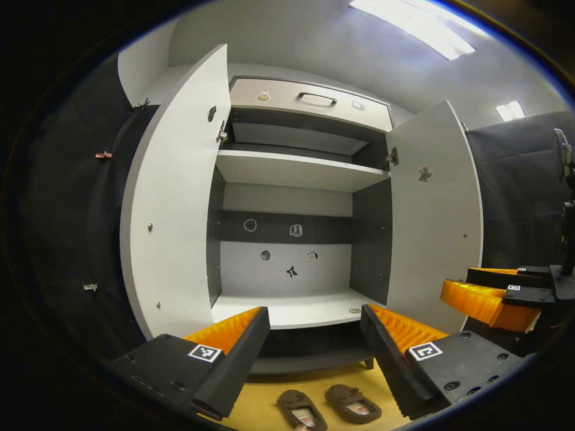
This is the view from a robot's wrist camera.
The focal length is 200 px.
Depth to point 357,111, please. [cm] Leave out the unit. 50
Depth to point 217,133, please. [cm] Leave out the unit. 38
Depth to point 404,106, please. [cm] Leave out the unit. 169
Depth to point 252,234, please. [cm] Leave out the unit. 67
